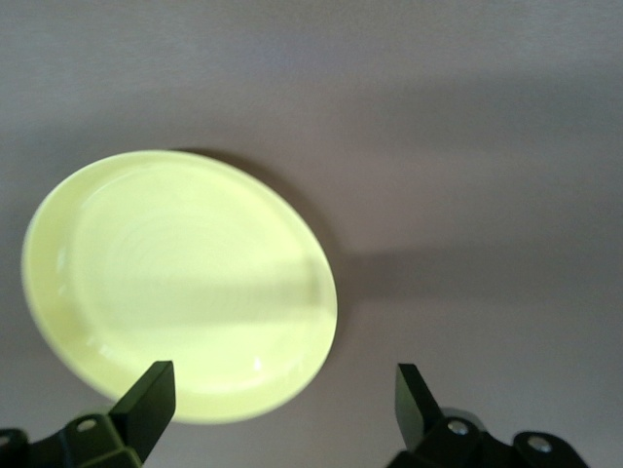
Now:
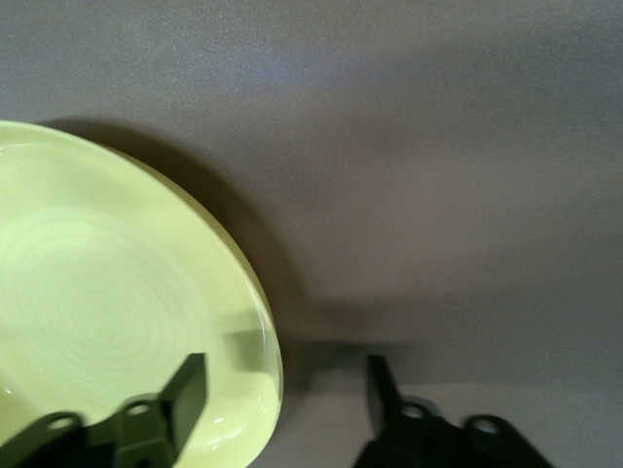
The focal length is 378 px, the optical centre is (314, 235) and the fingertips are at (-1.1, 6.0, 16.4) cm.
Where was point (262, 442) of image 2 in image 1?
[318, 361]
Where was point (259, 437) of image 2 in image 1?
[316, 359]
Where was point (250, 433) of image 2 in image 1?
[307, 358]
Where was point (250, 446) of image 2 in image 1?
[306, 366]
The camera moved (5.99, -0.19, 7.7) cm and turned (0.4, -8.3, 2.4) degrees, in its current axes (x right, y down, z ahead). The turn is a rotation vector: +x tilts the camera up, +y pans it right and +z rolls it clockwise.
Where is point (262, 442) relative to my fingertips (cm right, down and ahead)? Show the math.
Same point in image 1: (318, 361)
Lens distortion: small
Corrected for the turn = (318, 361) rotated by (-0.4, 8.3, -2.4) degrees = (379, 364)
Disparity in x = 379 - 262 = 117 px
Pixels from centre = 379 - 314 = 65 px
Depth = (focal length * move right - pixels from centre * move ahead) / disparity = (378 * 5.99 - 65 * 7.7) / 117 = (2264.22 - 500.5) / 117 = 1763.72 / 117 = 15.1 cm
Right of the camera = (x - centre x) * depth / focal length = (262 - 314) * 15.1 / 378 = -2.1 cm
Down from the camera = (y - centre y) * depth / focal length = (442 - 235) * 15.1 / 378 = 8.3 cm
Offset = (right, down, depth) - fingertips = (-2.1, 8.3, 15.1) - (-1.1, 6.0, 16.4) = (-1.0, 2.3, -1.3) cm
Is that point where the fingertips would close? no
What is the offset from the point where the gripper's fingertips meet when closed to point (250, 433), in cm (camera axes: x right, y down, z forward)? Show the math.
Same point in image 1: (307, 358)
Lens distortion: small
Corrected for the turn = (307, 358) rotated by (-0.4, 8.3, -2.4) degrees = (367, 361)
Disparity in x = 367 - 250 = 117 px
Pixels from centre = 367 - 314 = 53 px
Depth = (focal length * move right - pixels from centre * move ahead) / disparity = (378 * 5.99 - 53 * 7.7) / 117 = (2264.22 - 408.1) / 117 = 1856.12 / 117 = 15.9 cm
Right of the camera = (x - centre x) * depth / focal length = (250 - 314) * 15.9 / 378 = -2.7 cm
Down from the camera = (y - centre y) * depth / focal length = (433 - 235) * 15.9 / 378 = 8.3 cm
Offset = (right, down, depth) - fingertips = (-2.7, 8.3, 15.9) - (-1.1, 6.0, 16.4) = (-1.6, 2.3, -0.5) cm
Is that point where the fingertips would close? no
